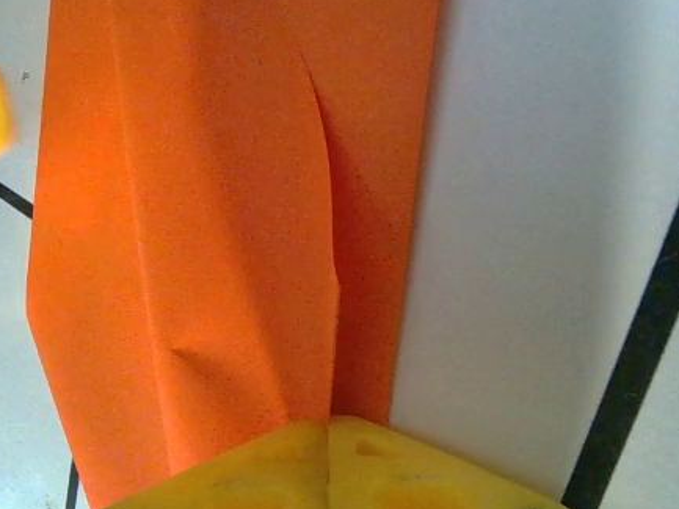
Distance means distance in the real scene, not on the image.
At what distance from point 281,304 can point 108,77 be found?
0.206ft

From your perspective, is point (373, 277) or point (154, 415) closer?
point (373, 277)

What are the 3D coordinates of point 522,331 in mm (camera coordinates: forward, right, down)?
(77, 22, 9)

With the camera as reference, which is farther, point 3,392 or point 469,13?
point 3,392

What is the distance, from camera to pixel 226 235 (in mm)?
98

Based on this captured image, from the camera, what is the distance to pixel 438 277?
83mm

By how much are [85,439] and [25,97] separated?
0.082m

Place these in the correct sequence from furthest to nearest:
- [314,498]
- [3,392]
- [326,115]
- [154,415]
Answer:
[3,392] → [154,415] → [326,115] → [314,498]

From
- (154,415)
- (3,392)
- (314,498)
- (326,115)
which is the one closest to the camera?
(314,498)

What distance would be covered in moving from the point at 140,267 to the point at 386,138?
61 millimetres

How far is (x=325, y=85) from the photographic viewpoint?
0.292 feet

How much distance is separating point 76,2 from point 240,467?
10.4 centimetres

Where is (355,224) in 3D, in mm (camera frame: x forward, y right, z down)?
(88, 2, -4)

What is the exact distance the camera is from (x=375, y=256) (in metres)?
0.087

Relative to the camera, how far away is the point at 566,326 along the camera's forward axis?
74 millimetres

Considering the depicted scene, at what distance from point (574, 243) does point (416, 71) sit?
0.029 metres

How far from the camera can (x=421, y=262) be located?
0.085 metres

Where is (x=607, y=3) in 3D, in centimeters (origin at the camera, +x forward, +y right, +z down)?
(6.7, 2.9, -2.7)

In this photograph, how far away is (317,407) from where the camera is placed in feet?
0.309

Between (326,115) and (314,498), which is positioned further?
(326,115)

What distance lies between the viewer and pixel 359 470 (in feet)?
0.245

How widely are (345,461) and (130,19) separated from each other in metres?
0.081

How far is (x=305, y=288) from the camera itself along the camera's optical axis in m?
0.093
